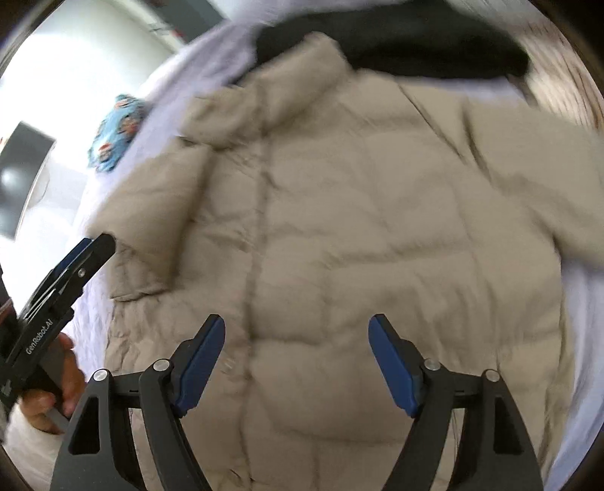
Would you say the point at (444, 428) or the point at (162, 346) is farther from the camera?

The point at (162, 346)

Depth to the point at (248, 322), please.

178 millimetres

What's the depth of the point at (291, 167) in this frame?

223 millimetres

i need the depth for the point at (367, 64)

217 millimetres

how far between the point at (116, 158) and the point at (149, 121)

167 millimetres

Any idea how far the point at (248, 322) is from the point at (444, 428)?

159 millimetres

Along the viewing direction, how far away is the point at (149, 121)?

518 millimetres

